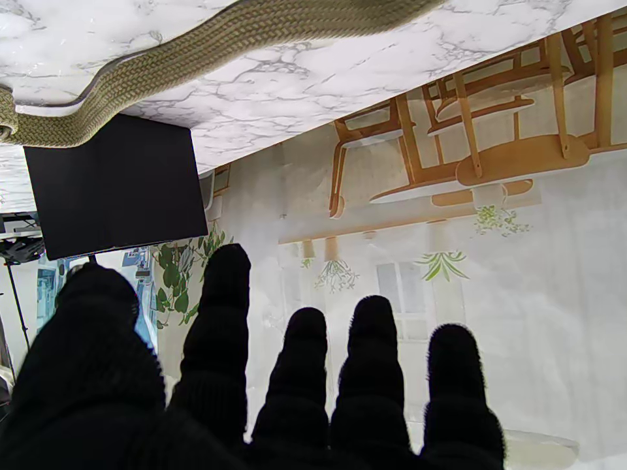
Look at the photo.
Q: How far into the scene is the spot at x=594, y=243, counting from the camera (millimetres)? No need to be exact. Use a full sentence.
A: Along the camera's viewing axis, the spot at x=594, y=243 is 551 millimetres out.
Q: What is the distance between the spot at x=598, y=38 and the spot at x=41, y=38, measured point to point (millimetres)? No need to be exact. Use a full sentence.
A: The distance from the spot at x=598, y=38 to the spot at x=41, y=38 is 685 millimetres.
Q: Say the depth of the spot at x=569, y=230. In millimetres, please. No need to be exact. Use a full sentence.
A: Along the camera's viewing axis, the spot at x=569, y=230 is 566 millimetres out.
Q: I need to know: is the spot at x=557, y=136 nearer the camera than the spot at x=41, y=38 is?
A: No
Q: Between the spot at x=401, y=102 and the spot at x=598, y=38, which is further from where the shot was taken? Use a full sentence.
A: Between the spot at x=598, y=38 and the spot at x=401, y=102, the object deeper in the scene is the spot at x=401, y=102.
Q: From this vantage point, how far off is the spot at x=424, y=215 (millimetres)? No need to be exact. Use a full sentence.
A: The distance from the camera to the spot at x=424, y=215 is 658 millimetres.
Q: Estimate the distance that separates the spot at x=557, y=136 and the spot at x=424, y=215. In millimetres, please. No need to be exact. Use a full sentence.
A: The vector from the spot at x=557, y=136 to the spot at x=424, y=215 has a length of 222 millimetres.
